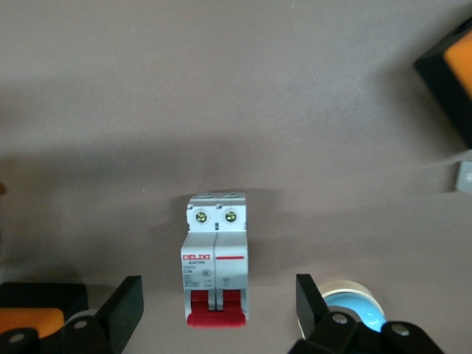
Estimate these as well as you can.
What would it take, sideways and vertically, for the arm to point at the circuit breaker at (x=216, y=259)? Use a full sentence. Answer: Lining up the fingers on the circuit breaker at (x=216, y=259) means moving them 0.1 cm to the left and 1.7 cm up.
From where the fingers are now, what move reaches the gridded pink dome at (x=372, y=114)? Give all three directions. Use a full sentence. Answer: This image doesn't seem to have a gridded pink dome in it.
